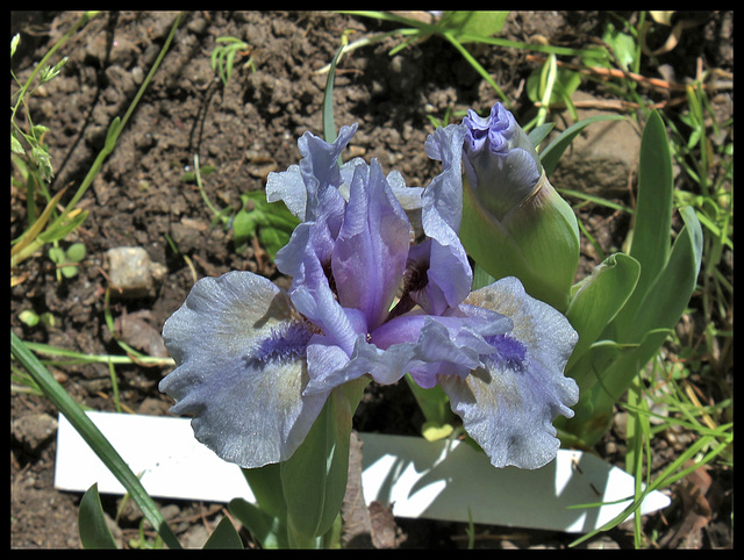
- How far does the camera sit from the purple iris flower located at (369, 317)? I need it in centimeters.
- About 17.3 cm.
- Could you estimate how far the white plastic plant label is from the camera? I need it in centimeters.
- About 22.8 cm.
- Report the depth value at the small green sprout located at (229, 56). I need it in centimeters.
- About 25.5 cm.
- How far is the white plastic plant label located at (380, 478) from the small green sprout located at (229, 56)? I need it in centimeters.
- About 11.1 cm.
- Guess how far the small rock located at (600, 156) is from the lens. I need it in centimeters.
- About 25.0 cm.
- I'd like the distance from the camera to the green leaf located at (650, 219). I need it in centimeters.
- About 20.1 cm.
